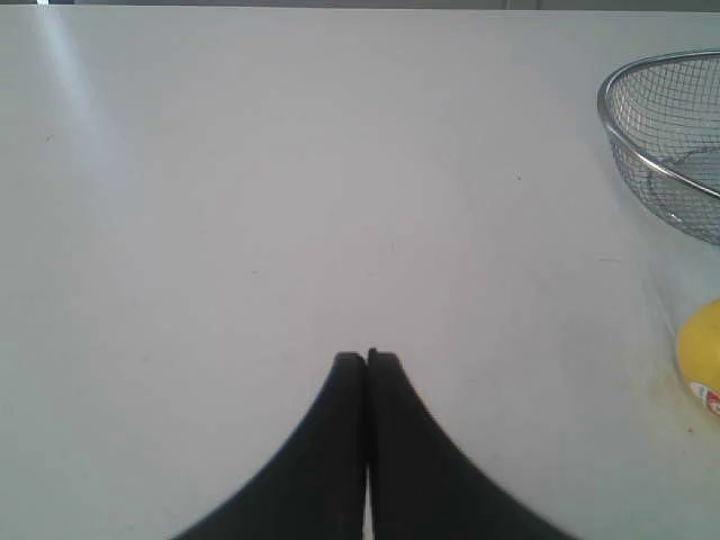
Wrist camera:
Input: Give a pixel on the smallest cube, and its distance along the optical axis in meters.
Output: not in this picture
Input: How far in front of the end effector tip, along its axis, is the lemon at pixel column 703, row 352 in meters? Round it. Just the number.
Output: 0.12
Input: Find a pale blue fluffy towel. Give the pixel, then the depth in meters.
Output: not visible
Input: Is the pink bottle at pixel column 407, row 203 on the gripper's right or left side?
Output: no pink bottle in this image
